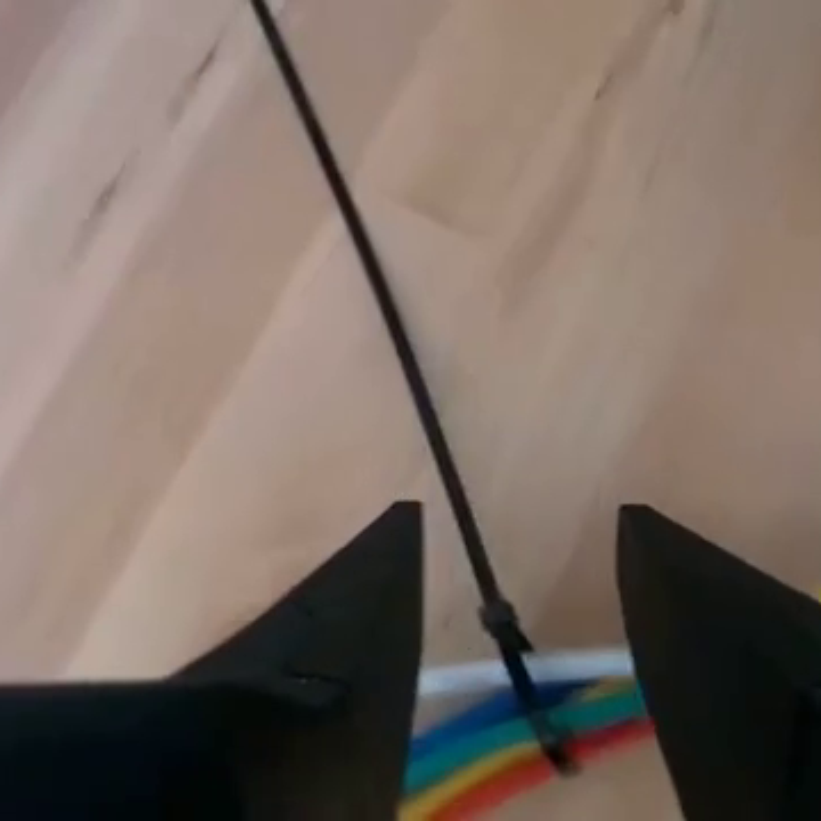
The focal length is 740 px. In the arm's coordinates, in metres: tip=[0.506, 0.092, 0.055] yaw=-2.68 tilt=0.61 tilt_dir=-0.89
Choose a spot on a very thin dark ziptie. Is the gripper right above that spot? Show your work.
Very thin dark ziptie: at (496, 612)
Where the gripper would land: (542, 561)
Error right in the image ≈ -0.010 m
Error up in the image ≈ -0.009 m
Image right, in the arm's axes = (cos(yaw), sin(yaw)) = (cos(-2.68), sin(-2.68)) = (-0.895, -0.445)
Image up, in the arm's axes = (-sin(yaw), cos(yaw)) = (0.445, -0.895)
Move = error right · image right + error up · image up = -0.010 · (-0.895, -0.445) + (-0.009) · (0.445, -0.895) = (0.005, 0.013) m
New position = tip + move = (0.506, 0.092) + (0.005, 0.013) = (0.511, 0.105) m
Distance to move = √(0.005² + 0.013²) = 0.014 m
Lined up (within 0.02 m)? 0.014 < 0.02, so yes
